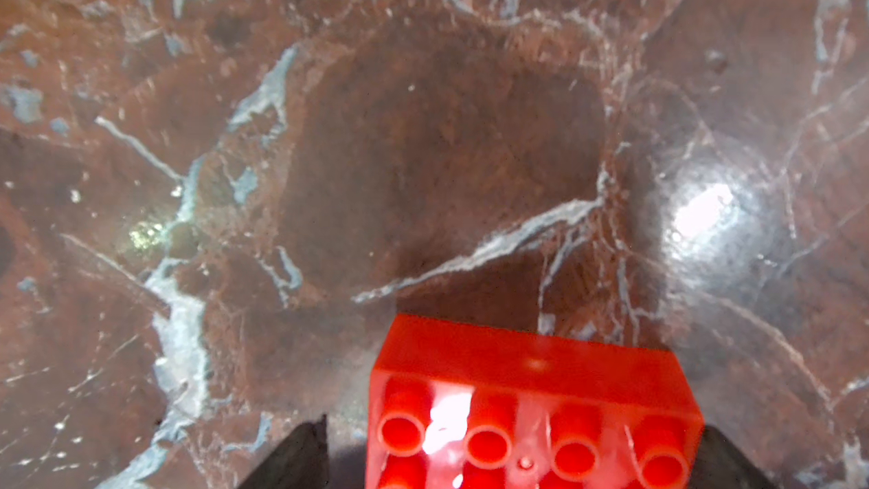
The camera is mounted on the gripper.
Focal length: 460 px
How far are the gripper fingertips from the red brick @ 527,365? 1.7 centimeters
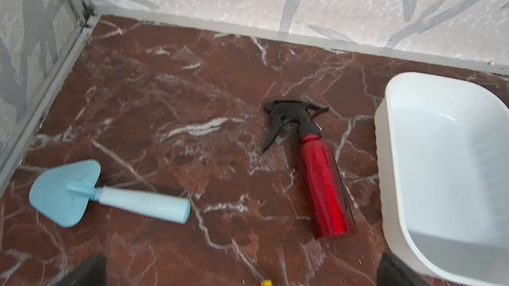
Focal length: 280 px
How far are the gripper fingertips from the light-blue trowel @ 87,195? 28.6 centimeters
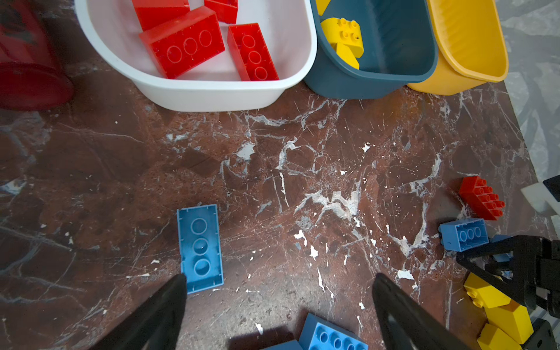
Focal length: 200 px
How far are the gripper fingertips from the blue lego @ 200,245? 9.9 centimeters
